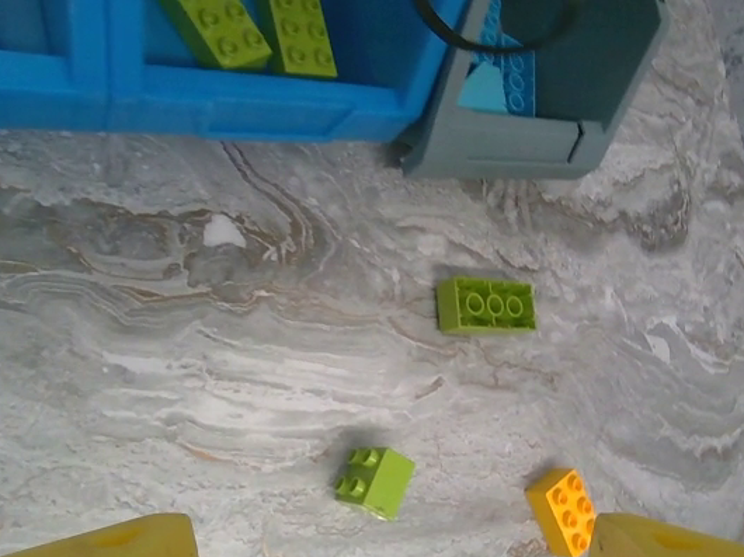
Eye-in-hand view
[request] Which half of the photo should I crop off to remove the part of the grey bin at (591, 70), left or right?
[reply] Right
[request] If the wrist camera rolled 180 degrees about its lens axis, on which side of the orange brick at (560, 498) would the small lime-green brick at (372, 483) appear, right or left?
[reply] Right
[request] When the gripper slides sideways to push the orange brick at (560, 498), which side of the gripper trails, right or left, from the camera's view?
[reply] Left
